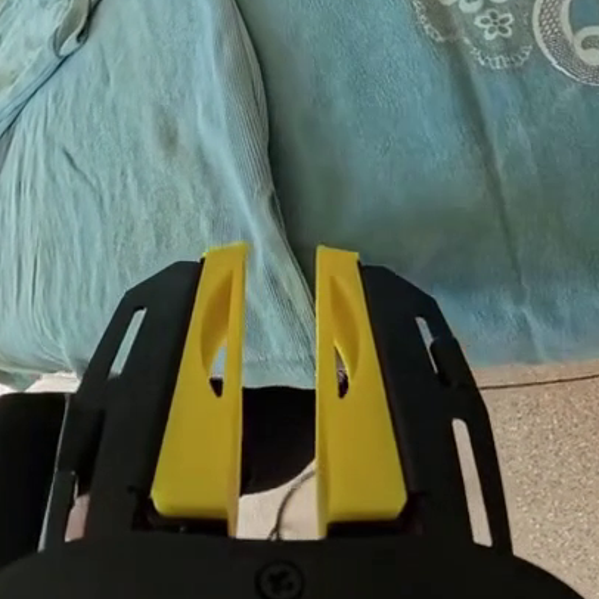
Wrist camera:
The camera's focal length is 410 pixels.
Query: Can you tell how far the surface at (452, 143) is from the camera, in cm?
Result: 18.6 cm
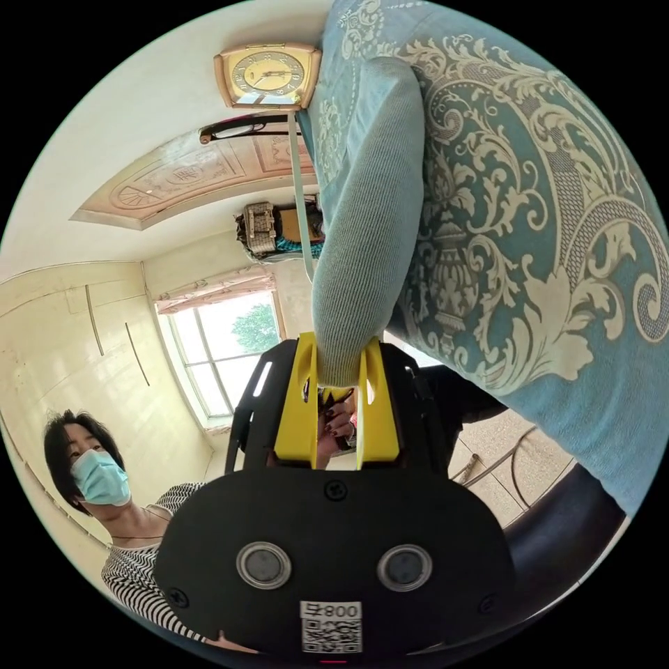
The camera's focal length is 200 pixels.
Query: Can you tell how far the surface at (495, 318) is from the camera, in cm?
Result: 14.1 cm
